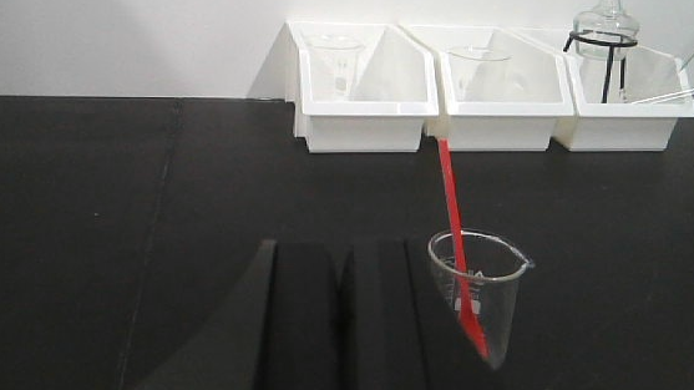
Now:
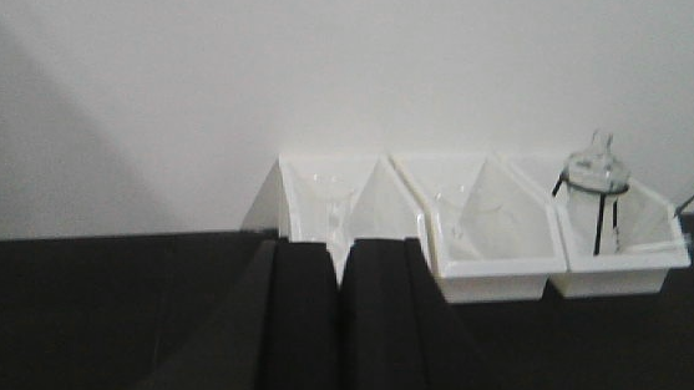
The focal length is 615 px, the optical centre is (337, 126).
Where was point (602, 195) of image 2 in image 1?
[611, 46]
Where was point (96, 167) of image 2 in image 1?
[105, 24]
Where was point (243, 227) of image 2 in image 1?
[250, 95]
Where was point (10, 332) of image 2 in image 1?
[23, 154]
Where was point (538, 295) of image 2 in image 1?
[544, 147]
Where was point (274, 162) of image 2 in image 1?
[282, 27]
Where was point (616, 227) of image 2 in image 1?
[623, 92]
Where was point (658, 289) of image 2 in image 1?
[664, 146]
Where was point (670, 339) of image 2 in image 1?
[676, 178]
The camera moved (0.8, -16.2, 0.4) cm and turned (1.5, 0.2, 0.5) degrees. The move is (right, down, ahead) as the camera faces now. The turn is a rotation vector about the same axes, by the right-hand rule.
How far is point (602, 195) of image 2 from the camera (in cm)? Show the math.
Same point in image 1: (611, 46)
Lens distortion: small
Corrected for the turn = (611, 46) rotated by (-1.5, -0.2, -0.5) degrees = (607, 60)
Disparity in y = 60 - 195 = -135 px
Pixels from centre = 60 - 126 = -66 px
Depth = (focal length * move down - pixels from centre * move ahead) / disparity = (615 * (-16.2) - (-66) * 0.4) / (-135) = (-9963 - (-26.4)) / (-135) = -9936.6 / (-135) = 73.6 cm
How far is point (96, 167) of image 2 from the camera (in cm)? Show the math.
Same point in image 1: (105, 24)
Lens distortion: small
Corrected for the turn = (105, 24) rotated by (-1.5, -0.2, -0.5) degrees = (103, 42)
Disparity in y = 42 - 167 = -125 px
Pixels from centre = 42 - 126 = -84 px
Depth = (focal length * move down - pixels from centre * move ahead) / disparity = (615 * (-16.2) - (-84) * 0.4) / (-125) = (-9963 - (-33.6)) / (-125) = -9929.4 / (-125) = 79.4 cm
